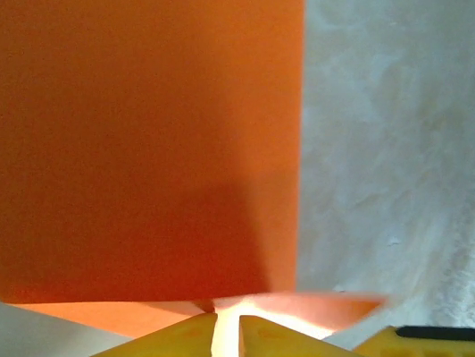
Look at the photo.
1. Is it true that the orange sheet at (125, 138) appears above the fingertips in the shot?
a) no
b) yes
b) yes
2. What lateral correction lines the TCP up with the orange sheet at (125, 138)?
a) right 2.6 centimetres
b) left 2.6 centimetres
b) left 2.6 centimetres
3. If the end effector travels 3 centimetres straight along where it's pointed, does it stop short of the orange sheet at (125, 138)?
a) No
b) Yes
a) No
